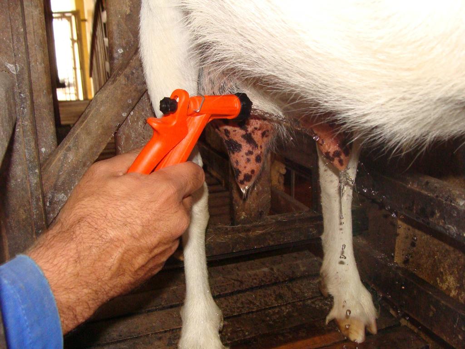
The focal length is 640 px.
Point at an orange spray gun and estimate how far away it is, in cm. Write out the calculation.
Pixel: (185, 127)
Edges: (128, 170), (245, 94)
Size in pixels = sqrt((245 - 128)**2 + (170 - 94)**2) = 140 px
Physical size ~ 13.0 cm
Depth = focal length * physical size / size in pixels = 640 * 13.0 / 140 = 59.4 cm
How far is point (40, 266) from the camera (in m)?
0.547
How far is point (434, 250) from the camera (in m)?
0.863
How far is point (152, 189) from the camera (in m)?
0.563
